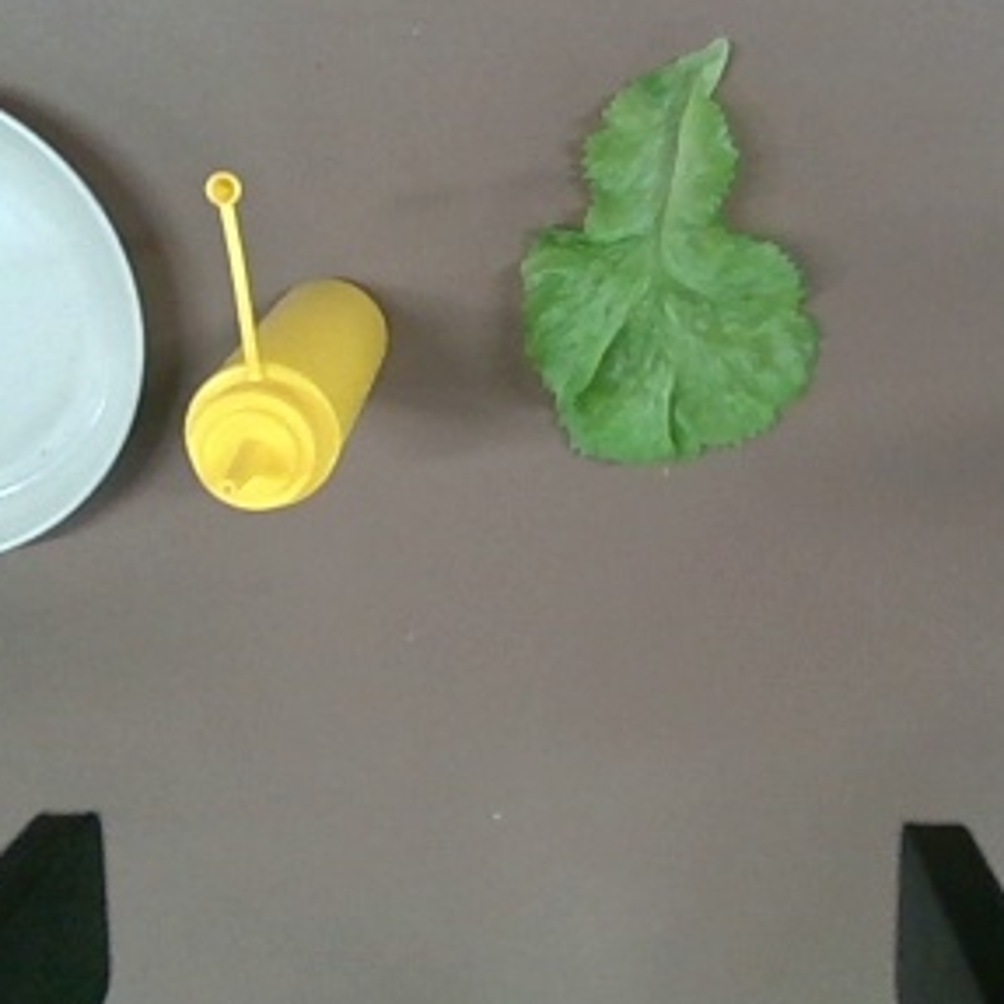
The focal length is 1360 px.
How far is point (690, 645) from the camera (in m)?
0.591
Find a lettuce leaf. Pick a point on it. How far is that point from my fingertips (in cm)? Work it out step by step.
Where the fingertips would meet: at (514, 855), depth ≈ 16.4 cm
Lettuce leaf: at (666, 267), depth ≈ 52.6 cm
Ahead = object depth - fingertip depth = 52.6 - 16.4 = 36.2 cm
Right of the fingertips ≈ 3.5 cm
Down from the fingertips ≈ -9.7 cm
Distance = sqrt(ahead^2 + right^2 + down^2) = sqrt(36.2^2 + 3.5^2 + (-9.7)^2) = 37.6 cm
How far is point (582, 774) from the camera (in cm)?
60.7
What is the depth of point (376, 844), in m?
0.614
